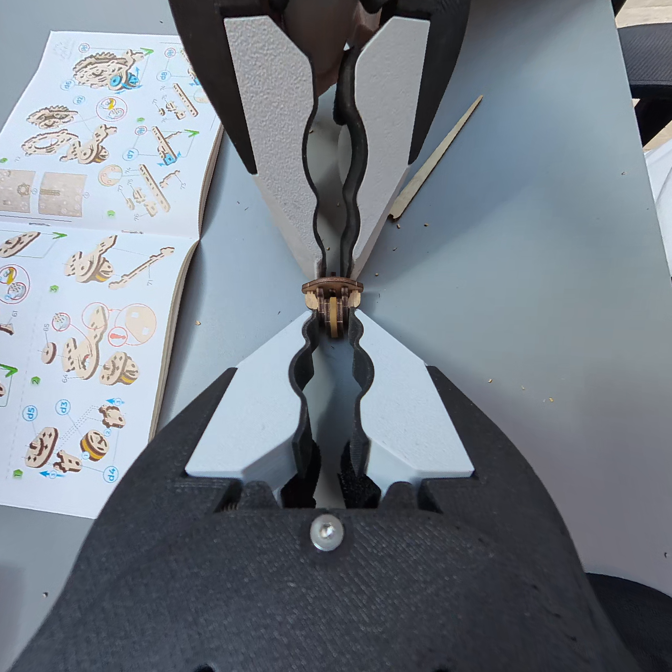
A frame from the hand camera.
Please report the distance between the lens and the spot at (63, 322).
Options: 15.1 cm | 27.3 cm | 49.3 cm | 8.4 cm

15.1 cm

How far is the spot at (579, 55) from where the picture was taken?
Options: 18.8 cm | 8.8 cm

18.8 cm

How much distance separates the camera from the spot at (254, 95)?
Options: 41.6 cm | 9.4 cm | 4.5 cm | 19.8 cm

9.4 cm

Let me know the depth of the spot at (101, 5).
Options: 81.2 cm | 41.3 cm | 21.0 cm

21.0 cm

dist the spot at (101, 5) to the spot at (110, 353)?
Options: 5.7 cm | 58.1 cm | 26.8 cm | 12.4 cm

26.8 cm

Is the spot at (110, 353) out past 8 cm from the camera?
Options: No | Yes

Yes

